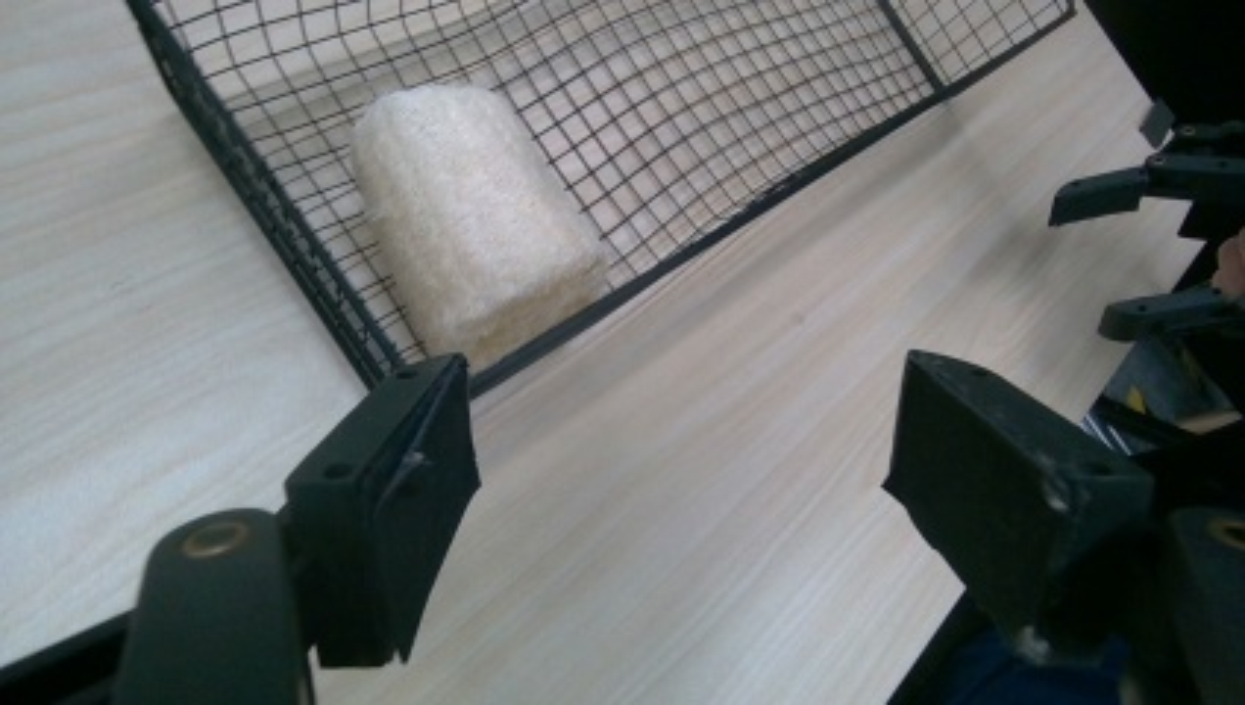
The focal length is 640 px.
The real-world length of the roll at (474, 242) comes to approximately 8.4 centimeters.
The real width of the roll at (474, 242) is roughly 5.8 centimeters.
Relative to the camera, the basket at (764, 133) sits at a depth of 31.9 centimeters.
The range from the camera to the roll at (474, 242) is 18.1 centimeters.
